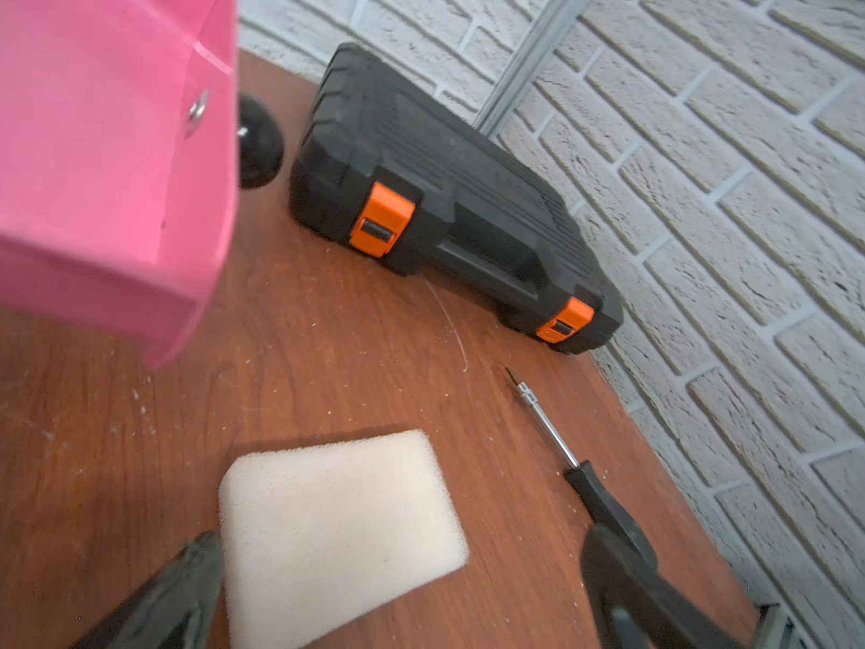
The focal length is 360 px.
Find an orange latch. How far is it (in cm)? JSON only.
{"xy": [386, 212], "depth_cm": 28.8}
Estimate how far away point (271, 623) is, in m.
0.133
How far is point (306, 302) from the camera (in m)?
0.265
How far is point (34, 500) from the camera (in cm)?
13.7
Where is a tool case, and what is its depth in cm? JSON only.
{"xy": [404, 185], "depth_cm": 28.7}
